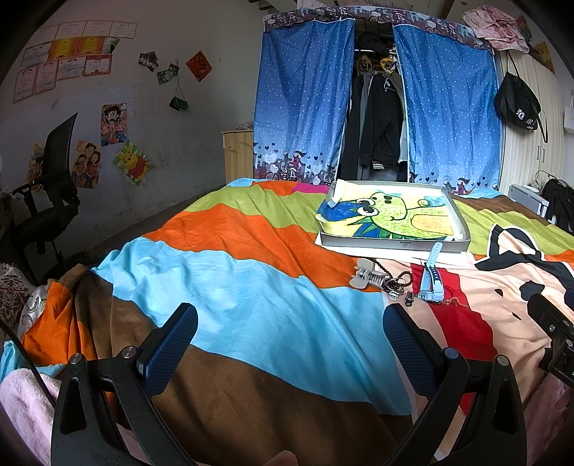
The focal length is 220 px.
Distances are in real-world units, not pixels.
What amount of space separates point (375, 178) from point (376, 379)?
1.36 meters

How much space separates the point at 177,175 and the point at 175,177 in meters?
0.03

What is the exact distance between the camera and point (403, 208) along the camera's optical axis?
529mm

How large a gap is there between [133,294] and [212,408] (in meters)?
0.24

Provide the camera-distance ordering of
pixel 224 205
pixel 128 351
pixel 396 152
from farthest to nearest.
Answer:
pixel 396 152
pixel 224 205
pixel 128 351

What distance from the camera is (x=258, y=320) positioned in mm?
265

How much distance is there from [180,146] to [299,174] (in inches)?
57.90

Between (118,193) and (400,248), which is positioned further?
(118,193)

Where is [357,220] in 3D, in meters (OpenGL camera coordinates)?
(0.171, 0.051, -0.524)

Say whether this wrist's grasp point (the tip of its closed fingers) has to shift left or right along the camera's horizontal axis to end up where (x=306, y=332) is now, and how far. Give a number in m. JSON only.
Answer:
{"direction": "right", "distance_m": 0.024}

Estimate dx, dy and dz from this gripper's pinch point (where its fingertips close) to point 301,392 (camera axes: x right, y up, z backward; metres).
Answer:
(0.014, -0.124, -0.061)

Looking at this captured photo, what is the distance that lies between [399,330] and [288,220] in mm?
494

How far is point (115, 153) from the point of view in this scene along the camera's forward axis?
1331 millimetres

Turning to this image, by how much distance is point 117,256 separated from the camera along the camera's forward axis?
14.88 inches

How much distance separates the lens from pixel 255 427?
149mm

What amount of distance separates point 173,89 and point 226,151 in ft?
3.40

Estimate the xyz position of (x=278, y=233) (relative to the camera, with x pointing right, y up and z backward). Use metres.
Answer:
(-0.023, 0.018, -0.523)

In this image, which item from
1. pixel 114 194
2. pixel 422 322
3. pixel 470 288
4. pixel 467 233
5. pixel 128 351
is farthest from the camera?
pixel 114 194

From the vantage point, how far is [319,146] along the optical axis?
124.2 centimetres

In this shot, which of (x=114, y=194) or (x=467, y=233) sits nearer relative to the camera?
(x=467, y=233)

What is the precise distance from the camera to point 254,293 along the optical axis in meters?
0.31

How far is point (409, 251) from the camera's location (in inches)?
16.33

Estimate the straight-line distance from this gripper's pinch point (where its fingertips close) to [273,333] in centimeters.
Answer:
14.1

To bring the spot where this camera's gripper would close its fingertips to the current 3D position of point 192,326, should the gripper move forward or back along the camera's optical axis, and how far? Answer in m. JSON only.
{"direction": "back", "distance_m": 0.033}

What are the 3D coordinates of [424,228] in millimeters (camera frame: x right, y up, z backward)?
(331, 32, -461)

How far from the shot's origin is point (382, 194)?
0.59 meters

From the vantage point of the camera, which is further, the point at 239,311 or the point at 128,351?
the point at 239,311
